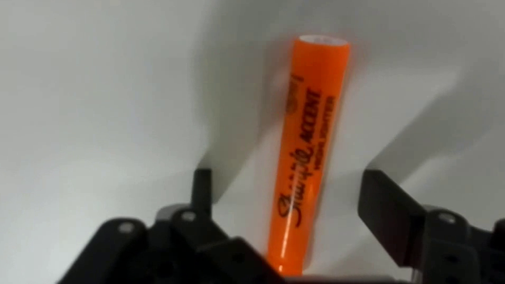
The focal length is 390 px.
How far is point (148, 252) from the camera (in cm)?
11.3
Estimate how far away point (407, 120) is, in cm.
15.2
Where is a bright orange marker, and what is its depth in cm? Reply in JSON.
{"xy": [320, 50], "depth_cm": 12.7}
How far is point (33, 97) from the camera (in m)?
0.146
